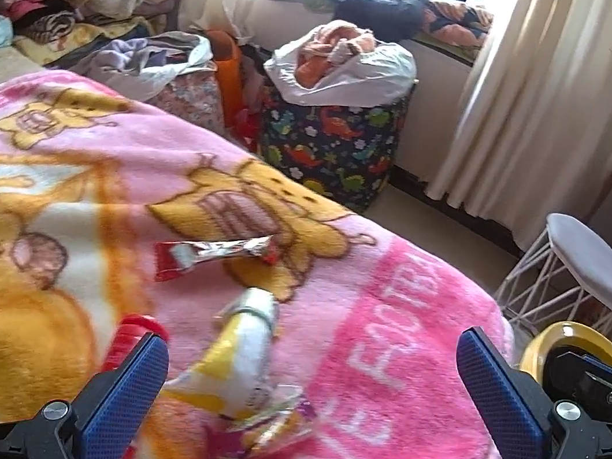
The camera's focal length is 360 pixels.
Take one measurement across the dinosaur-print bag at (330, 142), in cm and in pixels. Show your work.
True span ≈ 49.7 cm
Endpoints: (260, 135), (396, 150)
Apparent span = √((396 − 260)² + (150 − 135)²) = 137 px
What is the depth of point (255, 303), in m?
0.231
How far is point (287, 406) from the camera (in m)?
0.198
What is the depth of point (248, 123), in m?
1.533
